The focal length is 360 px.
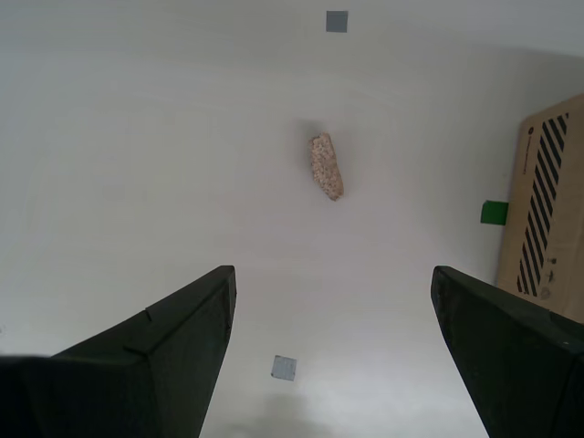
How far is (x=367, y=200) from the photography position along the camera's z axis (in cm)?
38.3

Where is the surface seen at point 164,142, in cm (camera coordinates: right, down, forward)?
(-14.4, -8.5, 38.3)

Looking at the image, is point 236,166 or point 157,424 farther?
point 236,166

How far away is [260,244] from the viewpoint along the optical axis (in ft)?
1.270

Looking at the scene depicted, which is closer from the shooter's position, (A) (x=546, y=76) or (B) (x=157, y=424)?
(B) (x=157, y=424)

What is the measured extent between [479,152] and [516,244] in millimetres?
102

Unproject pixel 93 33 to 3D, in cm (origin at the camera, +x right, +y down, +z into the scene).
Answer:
(-21.9, -20.1, 37.7)

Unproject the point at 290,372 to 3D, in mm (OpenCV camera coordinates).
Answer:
(-9, 163, 389)

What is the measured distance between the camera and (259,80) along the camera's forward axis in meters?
0.378

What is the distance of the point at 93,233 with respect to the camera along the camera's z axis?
0.389 metres

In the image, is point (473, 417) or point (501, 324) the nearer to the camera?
point (501, 324)

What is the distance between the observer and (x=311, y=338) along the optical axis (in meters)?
0.389

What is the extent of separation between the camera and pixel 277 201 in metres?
0.385

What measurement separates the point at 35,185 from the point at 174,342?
16.56 inches

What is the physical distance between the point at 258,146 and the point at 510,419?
34.3 cm

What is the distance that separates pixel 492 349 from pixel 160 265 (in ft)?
1.211

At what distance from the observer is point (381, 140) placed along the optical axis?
0.380 m

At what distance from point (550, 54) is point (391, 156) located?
0.197 m

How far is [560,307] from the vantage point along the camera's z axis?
11.20 inches

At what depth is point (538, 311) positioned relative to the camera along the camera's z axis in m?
0.074

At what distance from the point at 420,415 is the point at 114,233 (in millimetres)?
389
